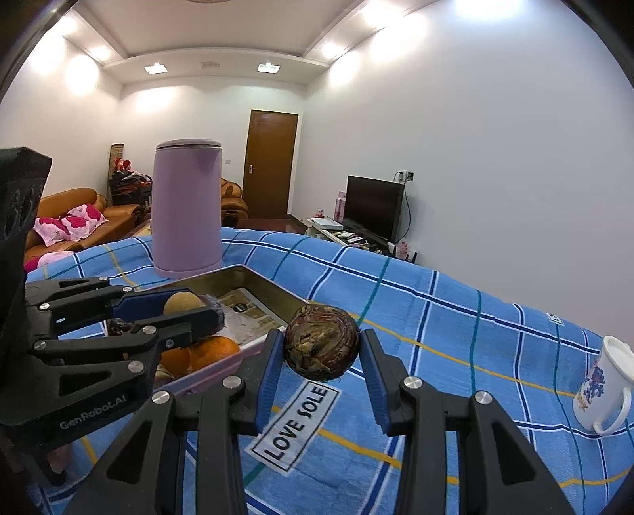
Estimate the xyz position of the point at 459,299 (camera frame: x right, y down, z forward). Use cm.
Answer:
(19.7, 3.7, 30.3)

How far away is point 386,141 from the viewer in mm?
1853

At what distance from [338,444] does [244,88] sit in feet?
15.675

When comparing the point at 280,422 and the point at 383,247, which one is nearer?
the point at 280,422

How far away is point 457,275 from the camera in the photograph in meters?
1.331

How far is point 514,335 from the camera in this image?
0.810 feet

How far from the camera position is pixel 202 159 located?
1.026 feet

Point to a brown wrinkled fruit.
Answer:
[321, 343]

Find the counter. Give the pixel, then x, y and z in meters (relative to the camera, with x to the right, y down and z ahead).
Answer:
(455,317), at (0.183, 0.059, 0.290)

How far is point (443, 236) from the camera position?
142.0 centimetres

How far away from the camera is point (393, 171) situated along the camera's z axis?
1.824m

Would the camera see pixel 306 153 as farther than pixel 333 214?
Yes

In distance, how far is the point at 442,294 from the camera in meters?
0.313

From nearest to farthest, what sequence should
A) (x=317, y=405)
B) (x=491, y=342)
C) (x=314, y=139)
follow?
(x=317, y=405) < (x=491, y=342) < (x=314, y=139)

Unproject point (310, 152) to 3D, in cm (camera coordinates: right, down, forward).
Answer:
(-15.9, -188.4, 348.1)

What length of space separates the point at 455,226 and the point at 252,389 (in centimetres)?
155.5

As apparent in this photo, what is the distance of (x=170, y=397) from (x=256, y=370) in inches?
1.38

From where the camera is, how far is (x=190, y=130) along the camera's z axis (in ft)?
10.470

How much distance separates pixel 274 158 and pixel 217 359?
4.394m
